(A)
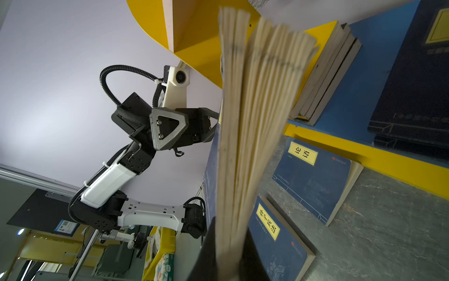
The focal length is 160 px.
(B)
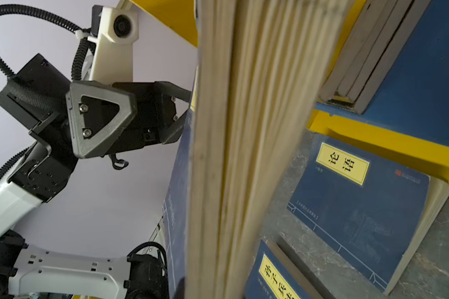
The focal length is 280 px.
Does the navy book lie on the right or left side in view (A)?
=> right
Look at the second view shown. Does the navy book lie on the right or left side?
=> right
